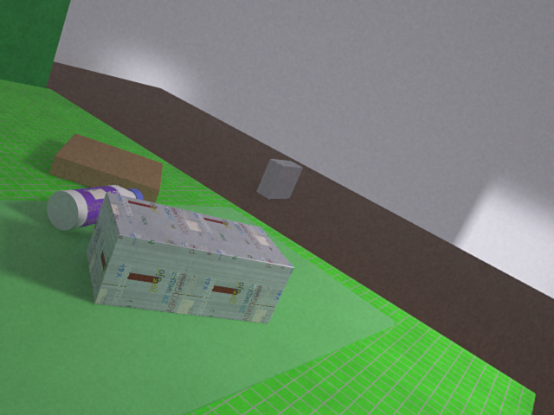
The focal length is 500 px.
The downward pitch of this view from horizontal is 15°.
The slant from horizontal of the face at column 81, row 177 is 90°.
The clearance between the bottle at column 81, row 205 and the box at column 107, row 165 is 0.046 meters.
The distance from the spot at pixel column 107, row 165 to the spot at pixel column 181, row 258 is 0.335 meters.
